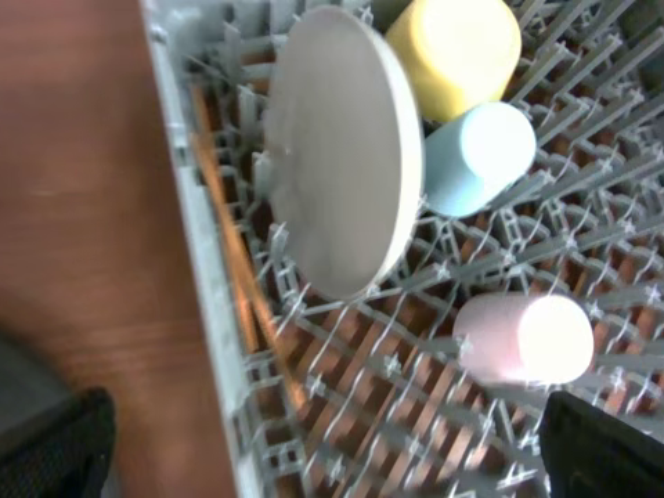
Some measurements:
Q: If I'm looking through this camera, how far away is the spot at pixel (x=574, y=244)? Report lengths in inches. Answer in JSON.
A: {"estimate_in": 16.6}
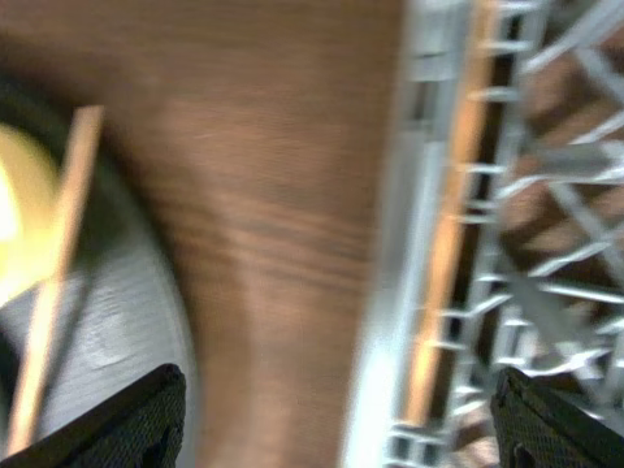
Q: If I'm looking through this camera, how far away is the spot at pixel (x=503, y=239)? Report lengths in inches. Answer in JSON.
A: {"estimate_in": 7.5}
